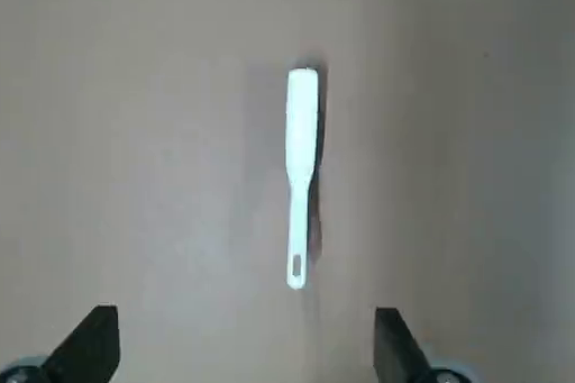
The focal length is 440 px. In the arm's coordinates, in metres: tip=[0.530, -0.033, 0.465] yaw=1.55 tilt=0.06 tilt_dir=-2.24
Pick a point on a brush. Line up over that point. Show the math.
Brush: pixel (299, 173)
Going straight down, the gripper lands at: (288, 180)
Error right in the image ≈ 0.016 m
Error up in the image ≈ 0.015 m
Image right, in the arm's axes = (cos(yaw), sin(yaw)) = (cos(1.55), sin(1.55)) = (0.021, 1.000)
Image up, in the arm's axes = (-sin(yaw), cos(yaw)) = (-1.000, 0.021)
Move = error right × image right + error up × image up = 0.016 × (0.021, 1.000) + 0.015 × (-1.000, 0.021) = (-0.015, 0.016) m
New position = tip + move = (0.530, -0.033) + (-0.015, 0.016) = (0.515, -0.017) m
Length of the move = √((-0.015)² + 0.016²) = 0.022 m
Lined up before the move (within 0.02 m)? 0.022 ≥ 0.02, so no
